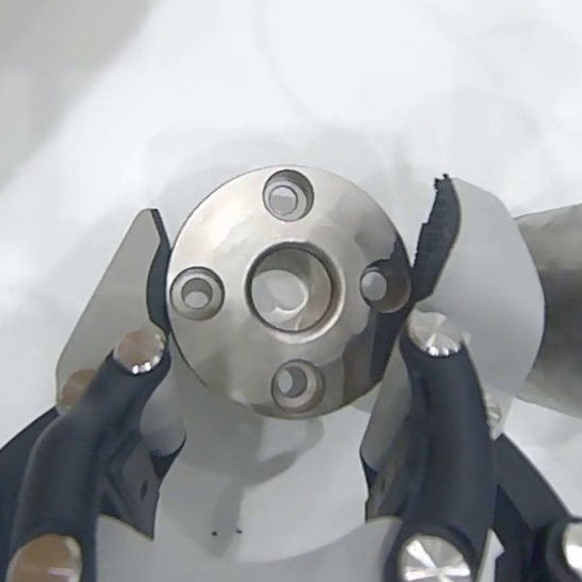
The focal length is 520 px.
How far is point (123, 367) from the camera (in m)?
0.084
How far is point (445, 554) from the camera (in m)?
0.057
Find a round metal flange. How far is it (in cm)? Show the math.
Position in the image: (287, 267)
Edges: (244, 404), (325, 172)
Apparent span = sqrt((325 - 244)^2 + (404 - 172)^2) = 246 px
Physical span: about 5.0 cm
Depth = focal length * physical span / apparent span = 520 * 5.0 / 246 = 10.6 cm
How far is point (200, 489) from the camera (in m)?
0.125
